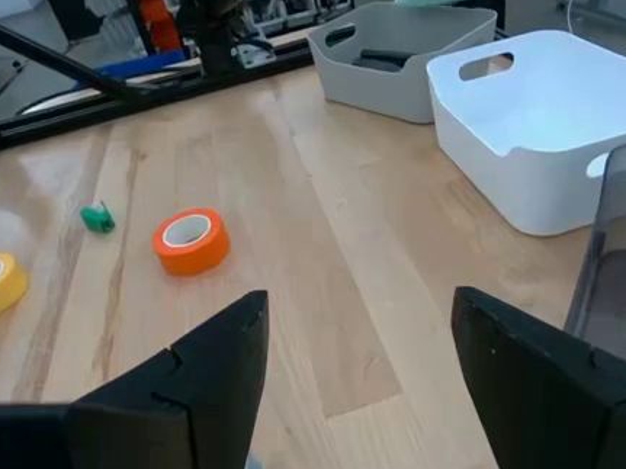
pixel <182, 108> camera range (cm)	68.1
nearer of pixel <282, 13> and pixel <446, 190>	pixel <446, 190>
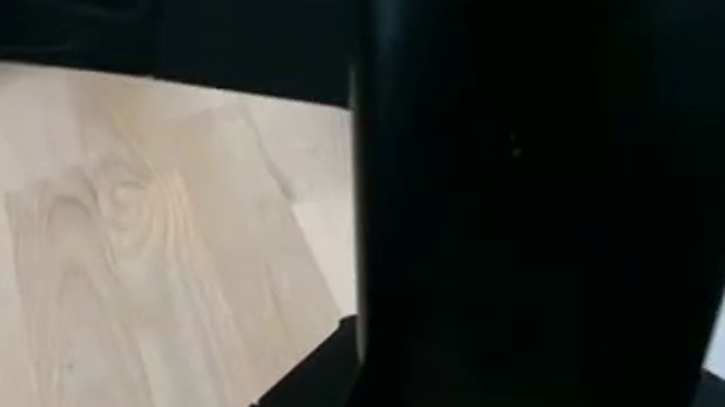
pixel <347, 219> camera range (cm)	37.1
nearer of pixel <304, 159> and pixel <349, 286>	pixel <349, 286>
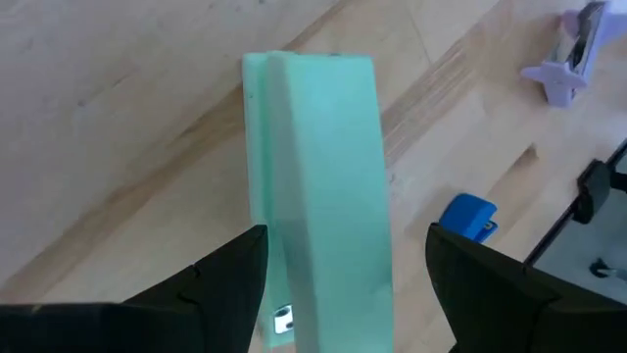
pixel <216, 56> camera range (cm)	10.0
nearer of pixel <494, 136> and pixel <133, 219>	pixel <133, 219>
